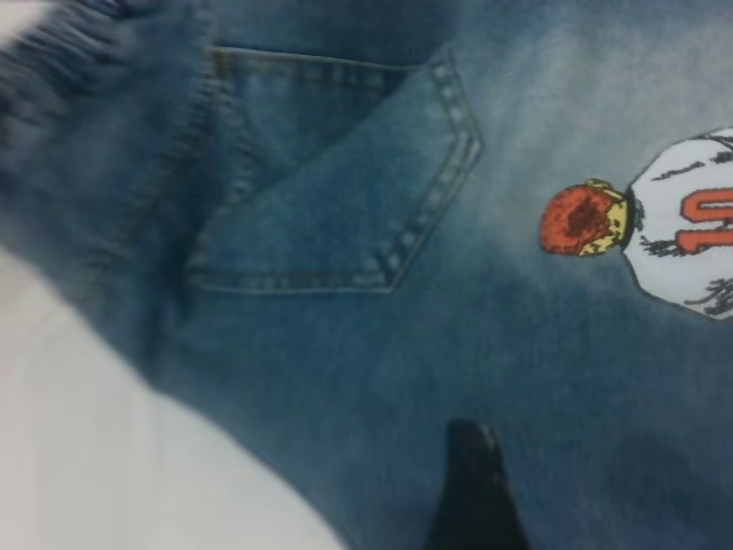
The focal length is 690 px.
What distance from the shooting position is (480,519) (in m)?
0.091

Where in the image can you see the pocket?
(345, 185)

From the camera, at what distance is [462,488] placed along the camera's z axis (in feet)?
0.325

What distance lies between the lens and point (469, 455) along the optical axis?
0.358 feet

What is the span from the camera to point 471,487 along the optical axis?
3.90 inches
